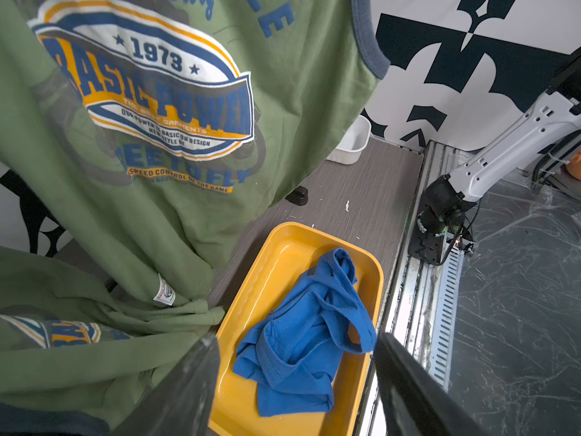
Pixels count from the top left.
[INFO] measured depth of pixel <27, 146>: 201 mm
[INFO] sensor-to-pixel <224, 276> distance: 553 mm
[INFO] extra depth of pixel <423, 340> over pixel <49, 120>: 292 mm
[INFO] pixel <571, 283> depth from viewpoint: 548 mm
